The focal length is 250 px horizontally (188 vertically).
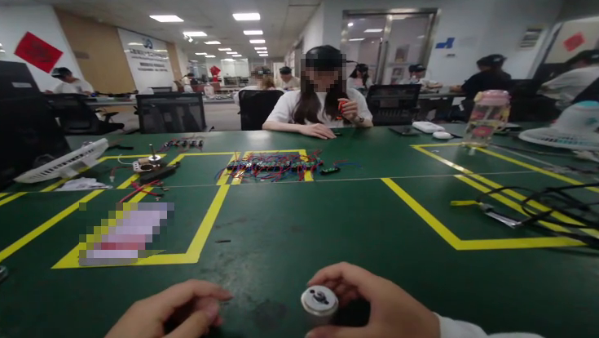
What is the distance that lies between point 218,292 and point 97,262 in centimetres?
22.0

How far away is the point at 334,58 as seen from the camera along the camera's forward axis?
1.09 metres

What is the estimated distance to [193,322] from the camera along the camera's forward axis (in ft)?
0.69

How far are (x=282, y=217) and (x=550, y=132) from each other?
3.225 feet

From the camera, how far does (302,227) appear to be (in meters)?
0.42

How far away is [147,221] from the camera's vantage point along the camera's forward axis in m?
0.40

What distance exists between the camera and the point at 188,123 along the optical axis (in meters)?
3.78

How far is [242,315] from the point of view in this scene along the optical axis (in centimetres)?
26.3

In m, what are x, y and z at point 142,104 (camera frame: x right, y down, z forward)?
(-1.169, -0.634, 1.755)

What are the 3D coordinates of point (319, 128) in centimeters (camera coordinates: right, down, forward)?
(7.4, -21.3, 98.6)

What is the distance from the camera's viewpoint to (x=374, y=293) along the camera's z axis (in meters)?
0.23

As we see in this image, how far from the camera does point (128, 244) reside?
1.188 feet

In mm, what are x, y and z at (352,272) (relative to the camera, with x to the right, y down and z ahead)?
(48, 128, 247)

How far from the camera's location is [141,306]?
0.661 ft
